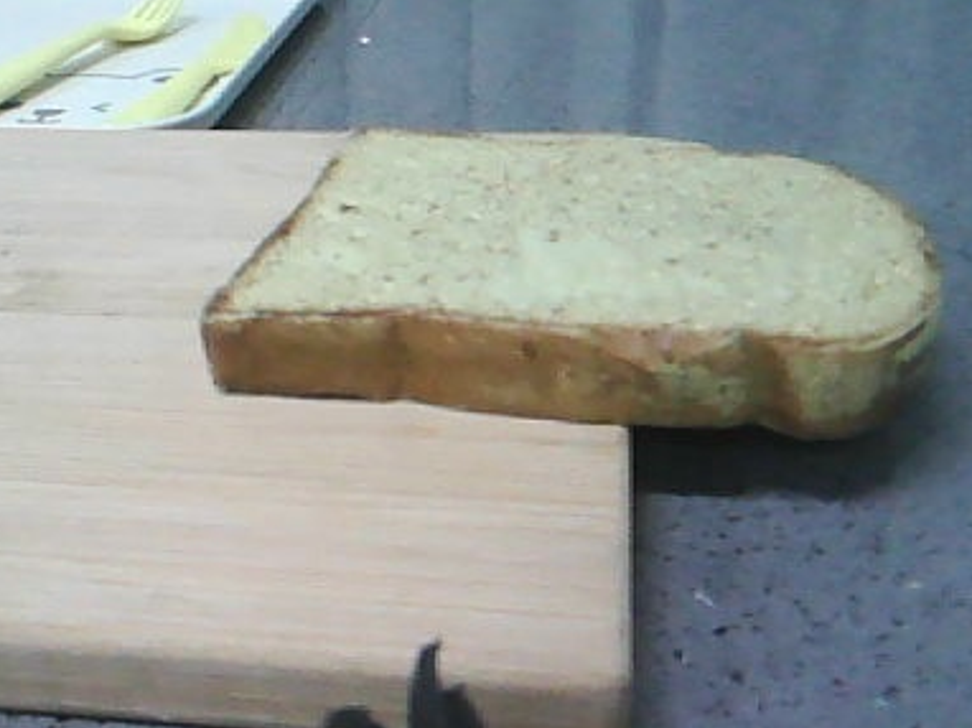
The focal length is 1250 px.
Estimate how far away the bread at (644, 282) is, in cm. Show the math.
Physical size ~ 13.9 cm
Opposite edges: (256, 249), (938, 307)
Size in the image = sqrt((938 - 256)**2 + (307 - 249)**2) = 684 px
Depth = focal length * physical size / size in the image = 1250 * 13.9 / 684 = 25.4 cm
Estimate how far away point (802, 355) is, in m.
0.23
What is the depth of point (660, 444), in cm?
26.6
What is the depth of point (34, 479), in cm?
23.4
